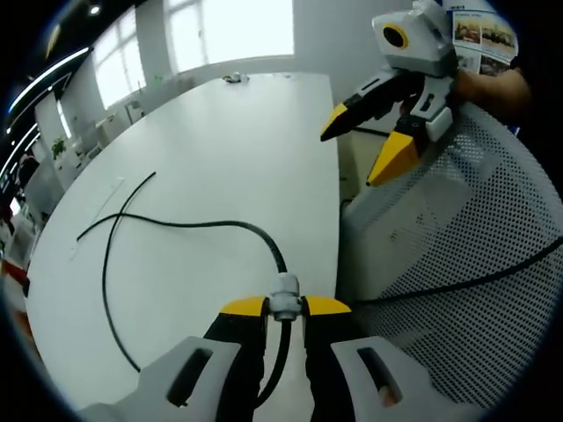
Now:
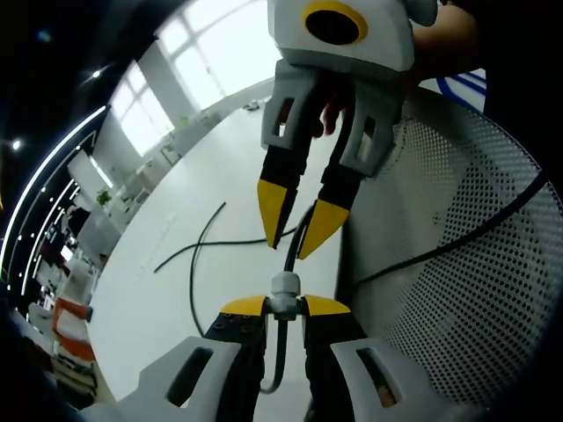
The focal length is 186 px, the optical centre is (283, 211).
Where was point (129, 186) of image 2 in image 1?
[86, 139]
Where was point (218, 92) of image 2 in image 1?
[201, 58]
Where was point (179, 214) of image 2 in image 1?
[126, 179]
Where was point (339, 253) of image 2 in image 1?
[332, 266]
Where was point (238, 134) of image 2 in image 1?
[212, 103]
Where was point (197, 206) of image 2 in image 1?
[149, 172]
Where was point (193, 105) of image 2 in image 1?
[172, 66]
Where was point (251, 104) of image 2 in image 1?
[232, 76]
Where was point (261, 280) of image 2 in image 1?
[227, 288]
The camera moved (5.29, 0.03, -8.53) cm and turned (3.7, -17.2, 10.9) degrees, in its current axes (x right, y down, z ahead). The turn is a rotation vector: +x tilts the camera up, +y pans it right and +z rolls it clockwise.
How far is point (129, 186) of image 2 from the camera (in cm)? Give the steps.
In image 1: (86, 139)
Lens distortion: too large to triangulate
Estimated depth ≈ 208.6 cm
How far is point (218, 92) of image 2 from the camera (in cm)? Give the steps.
In image 1: (201, 58)
Lens distortion: too large to triangulate
Estimated depth ≈ 205.2 cm
